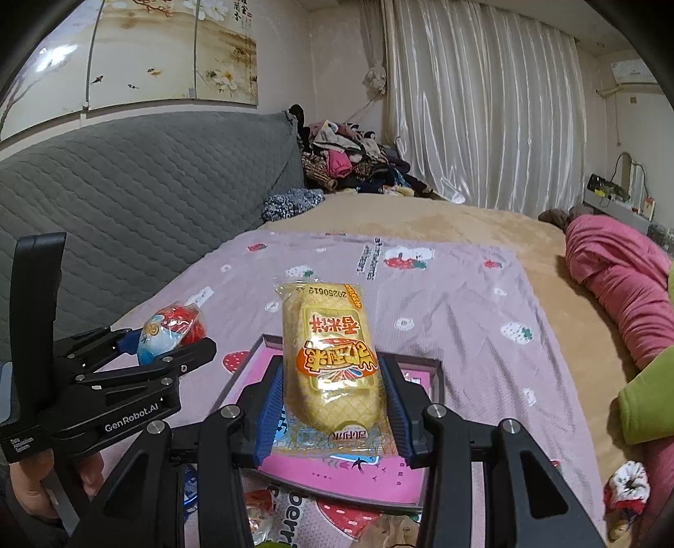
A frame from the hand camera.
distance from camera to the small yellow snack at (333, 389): 0.10 metres.
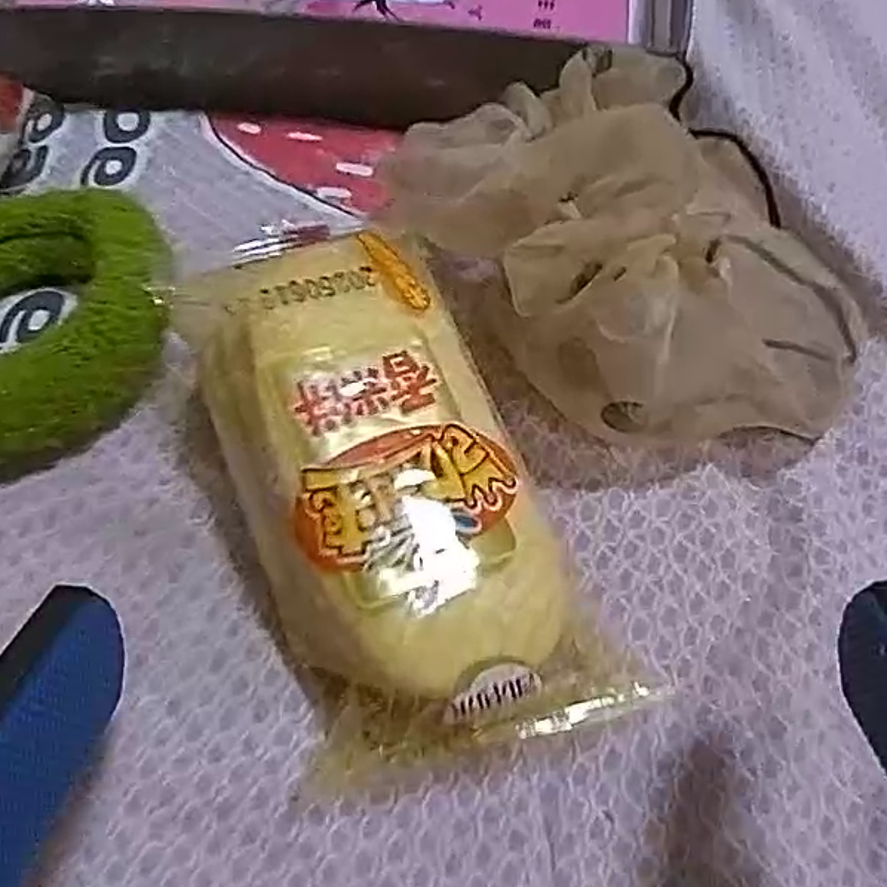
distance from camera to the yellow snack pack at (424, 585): 0.13 metres.
